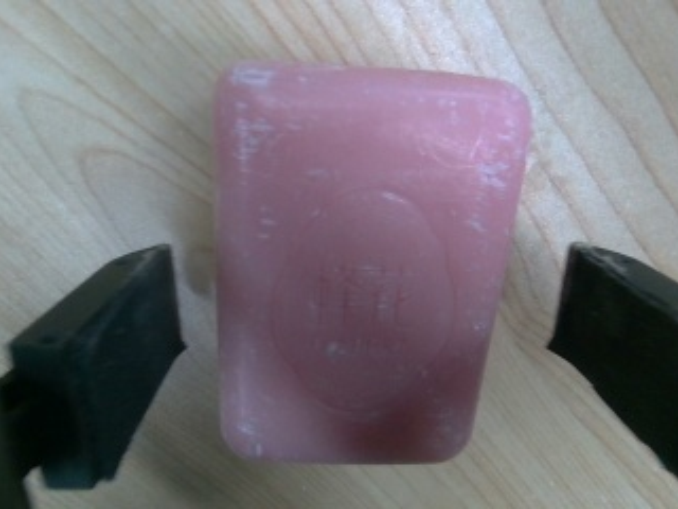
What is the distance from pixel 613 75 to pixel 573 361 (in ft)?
0.196

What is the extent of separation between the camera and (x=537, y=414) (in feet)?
0.403

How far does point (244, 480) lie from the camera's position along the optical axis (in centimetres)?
12.6

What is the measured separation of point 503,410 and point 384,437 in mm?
61

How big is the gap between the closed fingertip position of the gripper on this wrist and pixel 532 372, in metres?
0.047

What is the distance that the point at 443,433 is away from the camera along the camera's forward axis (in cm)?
7.4

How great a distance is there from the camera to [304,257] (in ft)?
0.210

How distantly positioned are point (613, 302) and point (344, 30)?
0.070 metres

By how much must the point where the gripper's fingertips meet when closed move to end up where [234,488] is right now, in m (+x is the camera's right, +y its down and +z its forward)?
(-0.039, 0.058, 0.014)

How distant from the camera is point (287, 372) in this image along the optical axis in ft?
0.228

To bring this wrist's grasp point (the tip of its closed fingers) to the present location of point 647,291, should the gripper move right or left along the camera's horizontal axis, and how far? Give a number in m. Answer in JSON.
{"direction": "right", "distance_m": 0.038}

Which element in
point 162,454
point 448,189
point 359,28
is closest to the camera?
point 448,189

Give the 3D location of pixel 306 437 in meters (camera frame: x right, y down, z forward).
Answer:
(-0.005, 0.030, 0.074)

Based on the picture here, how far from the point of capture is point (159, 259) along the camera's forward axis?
0.082m

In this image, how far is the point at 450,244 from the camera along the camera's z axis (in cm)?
6.3

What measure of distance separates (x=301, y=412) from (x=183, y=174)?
0.181 ft

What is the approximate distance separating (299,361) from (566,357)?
5.5 cm

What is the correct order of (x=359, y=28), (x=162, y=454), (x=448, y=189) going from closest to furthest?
(x=448, y=189) < (x=359, y=28) < (x=162, y=454)

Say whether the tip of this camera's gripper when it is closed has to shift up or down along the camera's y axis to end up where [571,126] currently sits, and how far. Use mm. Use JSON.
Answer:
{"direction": "up", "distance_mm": 34}

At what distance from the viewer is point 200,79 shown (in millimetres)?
92

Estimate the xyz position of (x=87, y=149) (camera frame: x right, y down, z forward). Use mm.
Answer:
(-52, -22, 95)

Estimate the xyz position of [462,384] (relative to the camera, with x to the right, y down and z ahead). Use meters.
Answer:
(0.019, 0.020, 0.072)

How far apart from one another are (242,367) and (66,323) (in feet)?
0.081

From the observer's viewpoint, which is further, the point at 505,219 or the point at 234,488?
the point at 234,488

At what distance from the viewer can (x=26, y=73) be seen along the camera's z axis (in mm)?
89

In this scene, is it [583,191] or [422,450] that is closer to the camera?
[422,450]

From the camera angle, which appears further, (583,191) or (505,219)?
(583,191)
